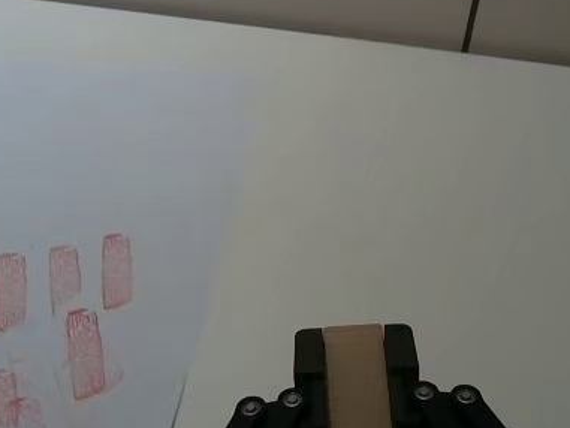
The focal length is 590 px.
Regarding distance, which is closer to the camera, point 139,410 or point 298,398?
point 298,398

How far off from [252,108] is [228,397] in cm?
17.3

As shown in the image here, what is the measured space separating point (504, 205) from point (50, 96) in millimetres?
262

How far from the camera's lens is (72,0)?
1.405 ft

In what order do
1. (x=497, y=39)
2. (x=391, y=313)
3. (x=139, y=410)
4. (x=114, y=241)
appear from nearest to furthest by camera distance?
(x=139, y=410)
(x=391, y=313)
(x=114, y=241)
(x=497, y=39)

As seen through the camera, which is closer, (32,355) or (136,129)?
(32,355)

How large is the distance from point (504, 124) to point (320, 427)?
0.25 m

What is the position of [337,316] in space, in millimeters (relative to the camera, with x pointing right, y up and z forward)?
(23, -43, 252)

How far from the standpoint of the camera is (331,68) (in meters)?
0.37

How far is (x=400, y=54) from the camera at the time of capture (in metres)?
0.38

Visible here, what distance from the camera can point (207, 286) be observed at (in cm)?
26.3

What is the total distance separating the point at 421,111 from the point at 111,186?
0.18 m

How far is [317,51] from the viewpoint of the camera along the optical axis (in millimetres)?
376

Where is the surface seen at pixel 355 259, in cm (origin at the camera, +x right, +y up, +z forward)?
(3.3, -2.1, 27.1)

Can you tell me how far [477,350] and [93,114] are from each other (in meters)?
0.24

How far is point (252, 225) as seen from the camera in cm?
28.6

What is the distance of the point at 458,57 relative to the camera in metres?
0.37

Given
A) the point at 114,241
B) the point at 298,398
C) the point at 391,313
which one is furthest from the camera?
the point at 114,241

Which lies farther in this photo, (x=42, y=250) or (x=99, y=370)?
(x=42, y=250)

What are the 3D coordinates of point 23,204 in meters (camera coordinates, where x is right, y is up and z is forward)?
(-0.126, 0.005, 0.297)

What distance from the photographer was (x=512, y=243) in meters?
0.28

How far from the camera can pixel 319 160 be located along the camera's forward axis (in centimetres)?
31.4

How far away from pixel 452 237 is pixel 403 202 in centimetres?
3.1
